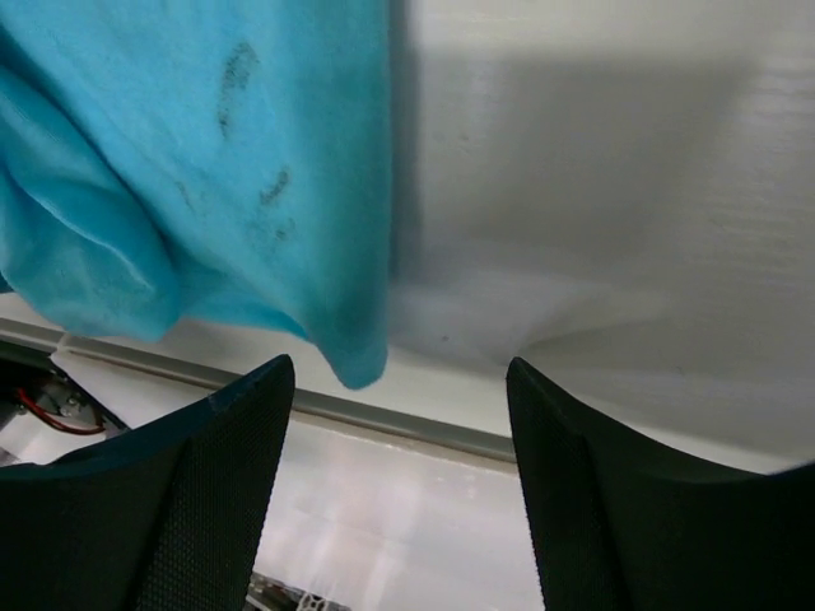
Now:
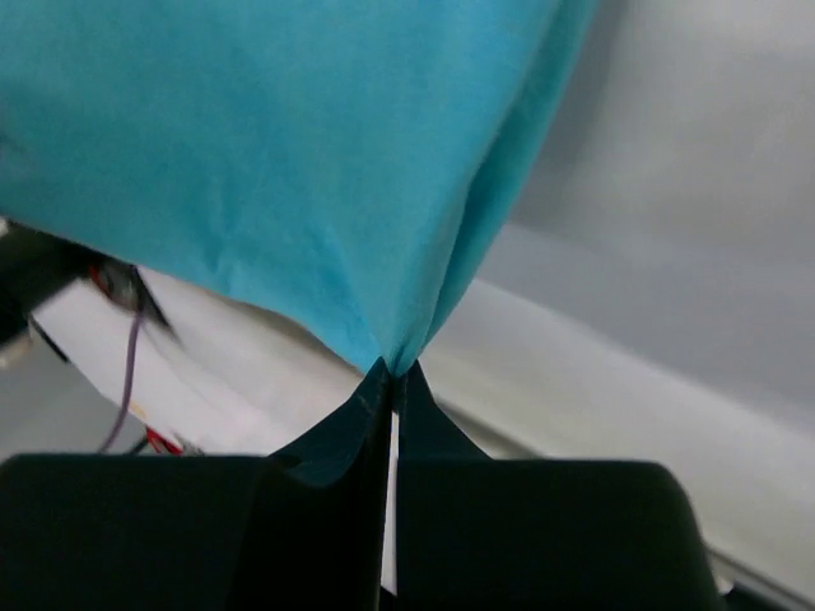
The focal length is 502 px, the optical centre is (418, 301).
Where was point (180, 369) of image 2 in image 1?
hidden
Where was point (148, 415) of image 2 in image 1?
hidden
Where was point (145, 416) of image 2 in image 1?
hidden
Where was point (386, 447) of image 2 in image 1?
on the gripper
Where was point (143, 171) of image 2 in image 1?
out of view
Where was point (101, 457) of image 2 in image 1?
on the gripper
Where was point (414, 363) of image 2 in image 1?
on the gripper
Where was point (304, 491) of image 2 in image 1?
on the gripper
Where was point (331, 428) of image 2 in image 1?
on the gripper
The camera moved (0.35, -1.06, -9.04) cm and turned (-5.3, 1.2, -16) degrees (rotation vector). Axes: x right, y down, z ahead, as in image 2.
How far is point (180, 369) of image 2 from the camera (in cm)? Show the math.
In image 1: hidden, so can't triangulate
Estimated depth ≈ 52.1 cm
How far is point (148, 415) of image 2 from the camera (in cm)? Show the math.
In image 1: hidden, so can't triangulate
Estimated depth ≈ 82.5 cm
